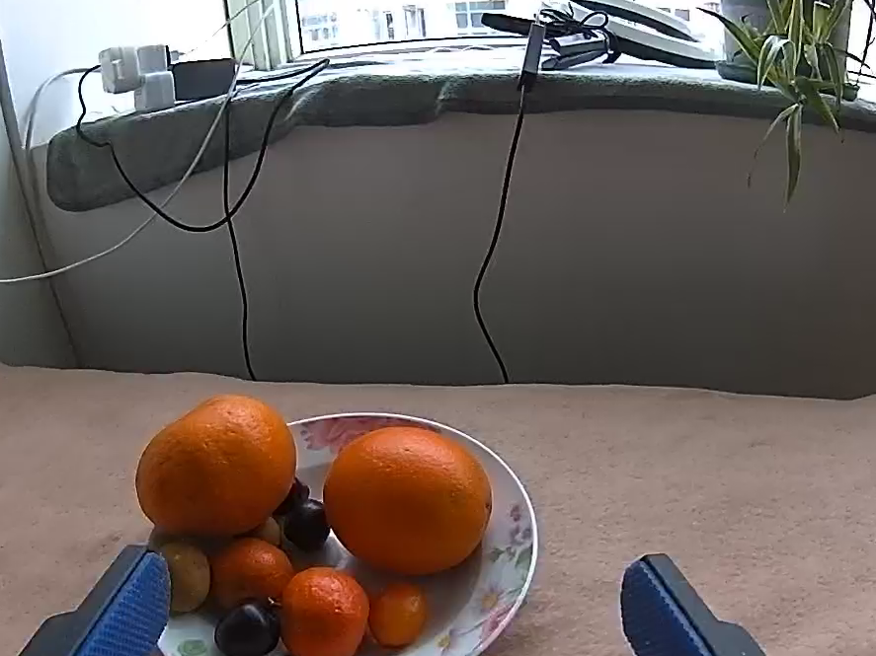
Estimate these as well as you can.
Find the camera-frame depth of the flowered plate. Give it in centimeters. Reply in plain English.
Roughly 23.8 centimetres from the viewpoint.
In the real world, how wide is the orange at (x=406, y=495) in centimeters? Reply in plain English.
7.0 centimetres wide.
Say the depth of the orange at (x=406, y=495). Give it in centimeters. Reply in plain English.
It's 23.9 centimetres away.
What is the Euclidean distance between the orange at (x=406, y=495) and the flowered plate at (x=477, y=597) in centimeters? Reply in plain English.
Close to 5.2 centimetres.
